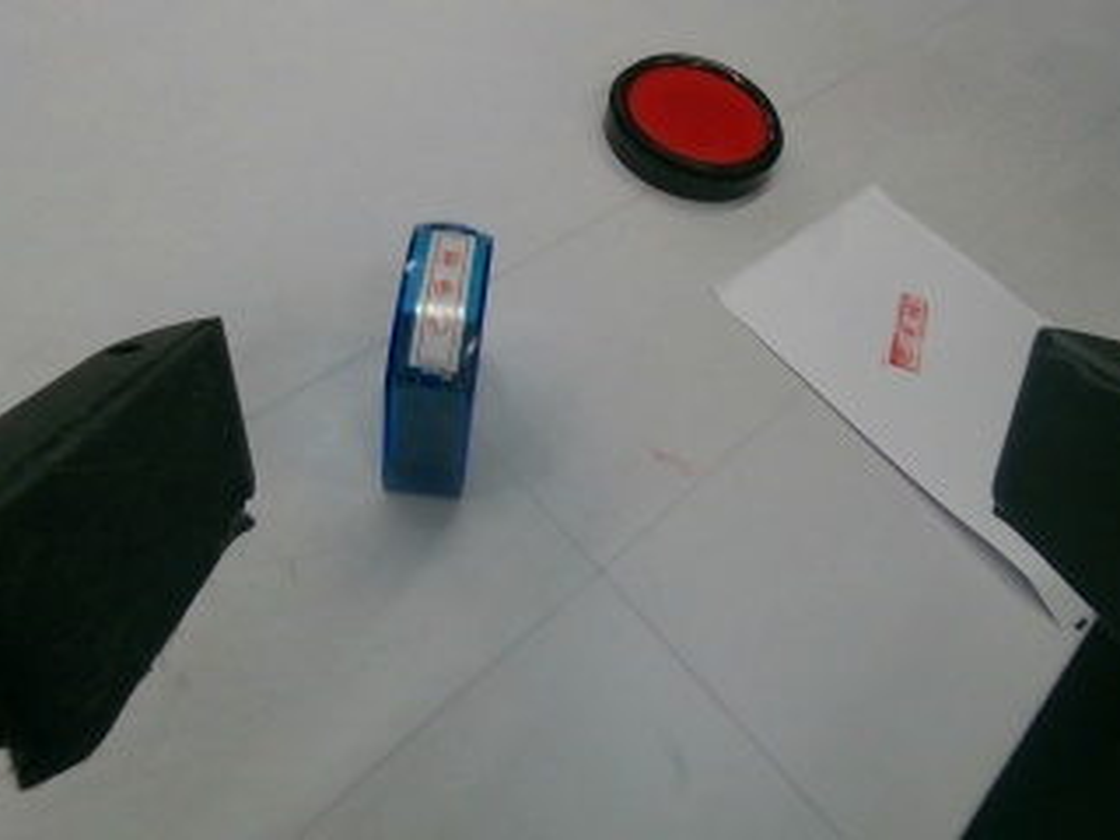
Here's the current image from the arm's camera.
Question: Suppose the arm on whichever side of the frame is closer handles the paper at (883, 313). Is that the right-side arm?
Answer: yes

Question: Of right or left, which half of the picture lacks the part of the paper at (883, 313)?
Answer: left

